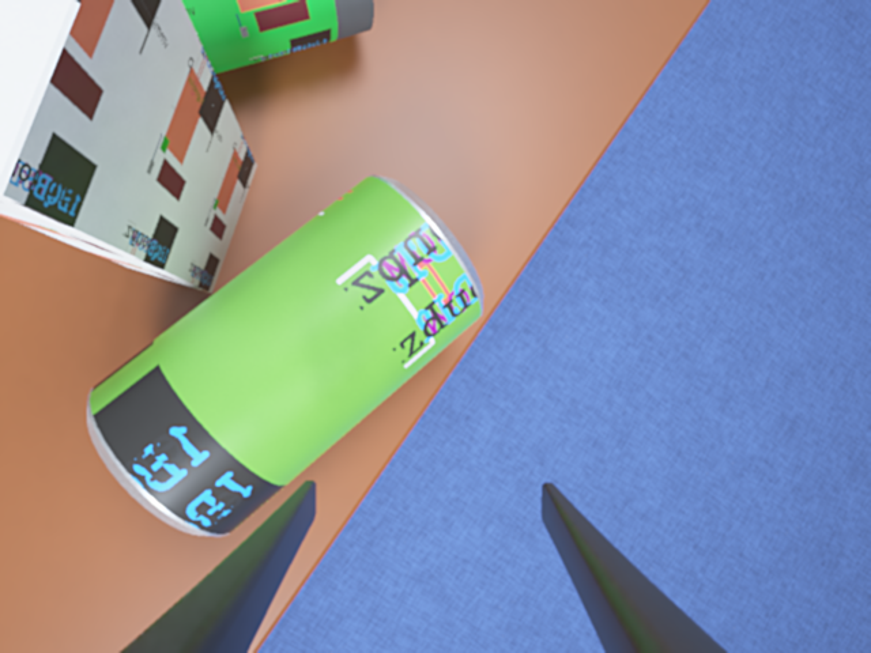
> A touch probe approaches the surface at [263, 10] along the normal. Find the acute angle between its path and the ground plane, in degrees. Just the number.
33
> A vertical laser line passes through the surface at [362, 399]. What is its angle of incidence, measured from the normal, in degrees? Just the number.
54
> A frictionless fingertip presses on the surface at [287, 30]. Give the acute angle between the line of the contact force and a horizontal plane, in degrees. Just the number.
13
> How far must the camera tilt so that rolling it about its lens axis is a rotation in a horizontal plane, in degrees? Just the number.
10
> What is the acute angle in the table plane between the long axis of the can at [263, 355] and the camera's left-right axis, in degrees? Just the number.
40
